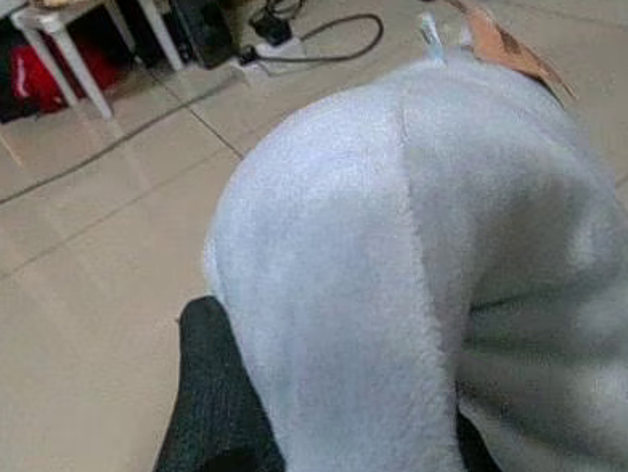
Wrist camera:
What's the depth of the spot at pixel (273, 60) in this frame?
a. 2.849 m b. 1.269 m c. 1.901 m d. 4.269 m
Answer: b.
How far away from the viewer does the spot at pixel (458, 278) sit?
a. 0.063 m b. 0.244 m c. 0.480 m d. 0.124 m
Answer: a.
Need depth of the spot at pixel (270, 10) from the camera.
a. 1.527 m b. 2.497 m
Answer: a.
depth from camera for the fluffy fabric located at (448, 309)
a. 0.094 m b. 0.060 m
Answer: b.
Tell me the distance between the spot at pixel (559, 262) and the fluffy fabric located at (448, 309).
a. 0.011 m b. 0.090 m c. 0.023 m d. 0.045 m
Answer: d.
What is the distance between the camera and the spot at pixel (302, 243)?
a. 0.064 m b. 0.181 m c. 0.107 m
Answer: a.
